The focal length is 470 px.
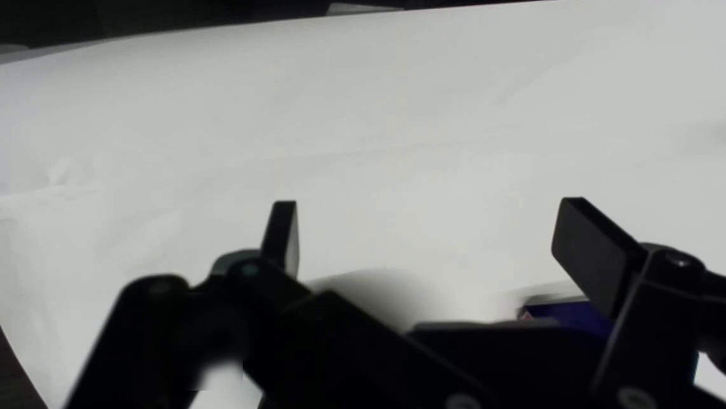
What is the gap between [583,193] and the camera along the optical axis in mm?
459

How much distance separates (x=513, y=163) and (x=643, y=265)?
1.117ft

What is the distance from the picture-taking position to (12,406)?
136.5 cm

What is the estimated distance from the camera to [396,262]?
0.46m

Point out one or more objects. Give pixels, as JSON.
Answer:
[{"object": "blue rack", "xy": [562, 314]}]

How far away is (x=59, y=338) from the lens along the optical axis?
444 millimetres

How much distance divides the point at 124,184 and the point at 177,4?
89.5 cm

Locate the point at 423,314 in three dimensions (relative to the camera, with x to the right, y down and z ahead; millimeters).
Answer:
(62, 112, 475)

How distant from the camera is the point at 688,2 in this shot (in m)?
0.43

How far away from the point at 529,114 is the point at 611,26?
106 mm

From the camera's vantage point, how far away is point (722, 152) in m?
0.46

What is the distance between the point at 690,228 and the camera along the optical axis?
1.555ft

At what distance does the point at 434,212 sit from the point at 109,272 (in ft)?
1.03

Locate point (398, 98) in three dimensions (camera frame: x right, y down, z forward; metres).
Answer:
(0.033, -0.098, 0.431)

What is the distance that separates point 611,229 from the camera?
137 millimetres
